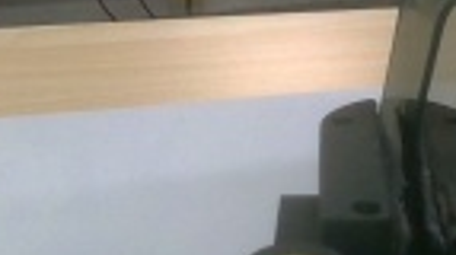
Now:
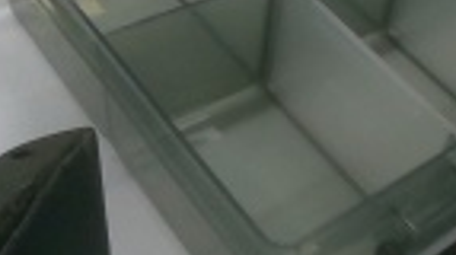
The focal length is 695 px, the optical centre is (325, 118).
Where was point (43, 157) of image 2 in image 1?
on the gripper
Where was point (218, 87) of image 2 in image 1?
out of view
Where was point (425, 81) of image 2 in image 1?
out of view
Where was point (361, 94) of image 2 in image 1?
out of view
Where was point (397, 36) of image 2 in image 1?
out of view
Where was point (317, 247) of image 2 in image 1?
out of view
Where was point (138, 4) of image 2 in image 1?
out of view
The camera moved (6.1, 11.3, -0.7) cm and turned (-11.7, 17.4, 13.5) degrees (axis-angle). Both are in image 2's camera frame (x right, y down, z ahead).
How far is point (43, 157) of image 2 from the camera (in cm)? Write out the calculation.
In image 1: it moves with the camera, so can't triangulate
Estimated depth ≈ 7.7 cm
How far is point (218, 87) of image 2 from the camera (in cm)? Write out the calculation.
In image 1: out of view, so can't triangulate
Estimated depth ≈ 18.8 cm
